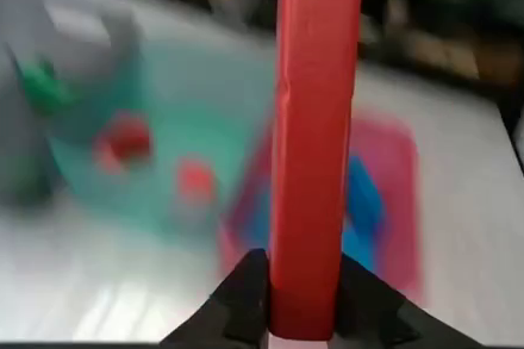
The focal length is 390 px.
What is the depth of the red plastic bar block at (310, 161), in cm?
7.7
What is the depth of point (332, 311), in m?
0.08
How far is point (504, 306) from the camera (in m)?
0.32
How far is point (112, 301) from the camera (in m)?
0.26
